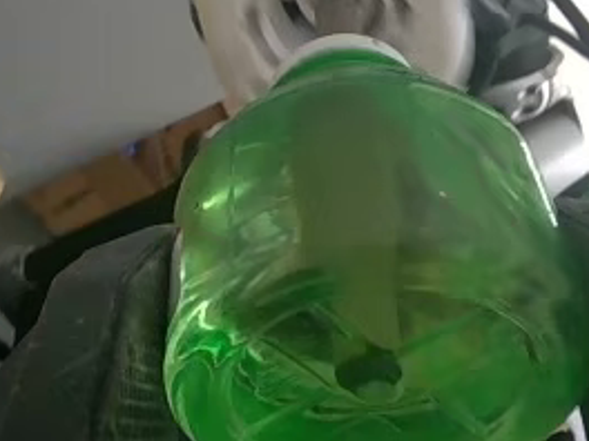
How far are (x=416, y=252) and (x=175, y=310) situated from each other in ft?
0.086

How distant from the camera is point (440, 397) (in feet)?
0.304

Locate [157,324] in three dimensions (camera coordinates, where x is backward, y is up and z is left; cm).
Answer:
(-9.0, -1.0, 1.4)

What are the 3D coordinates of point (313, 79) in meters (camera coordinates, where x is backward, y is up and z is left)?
(-0.106, 0.017, -0.002)

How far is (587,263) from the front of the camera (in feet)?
0.293

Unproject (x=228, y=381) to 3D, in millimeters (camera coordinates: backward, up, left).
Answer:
(-90, -16, 7)

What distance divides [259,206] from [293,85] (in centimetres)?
2.2

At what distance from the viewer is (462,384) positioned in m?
0.091

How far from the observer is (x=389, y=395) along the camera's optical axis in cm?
9.3

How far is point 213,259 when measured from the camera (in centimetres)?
9.0

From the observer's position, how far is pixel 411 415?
0.095m

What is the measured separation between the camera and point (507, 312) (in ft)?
0.276

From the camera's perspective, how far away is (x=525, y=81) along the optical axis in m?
0.239

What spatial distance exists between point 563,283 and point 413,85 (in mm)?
31

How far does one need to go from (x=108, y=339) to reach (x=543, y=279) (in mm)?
40

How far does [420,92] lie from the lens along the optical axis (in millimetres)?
101
